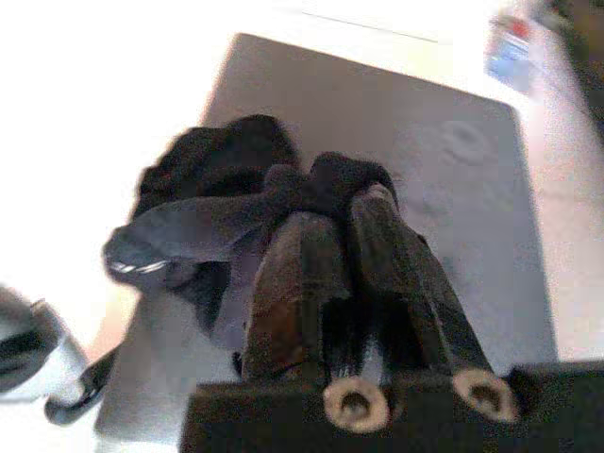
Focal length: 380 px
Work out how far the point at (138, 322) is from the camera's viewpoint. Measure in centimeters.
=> 37.4 cm.
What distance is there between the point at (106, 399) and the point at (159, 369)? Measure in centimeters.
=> 5.6 cm.
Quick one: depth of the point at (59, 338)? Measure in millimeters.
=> 428 mm.
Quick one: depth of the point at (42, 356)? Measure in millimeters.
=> 404 mm.
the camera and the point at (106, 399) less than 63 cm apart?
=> Yes.
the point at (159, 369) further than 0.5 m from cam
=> No.
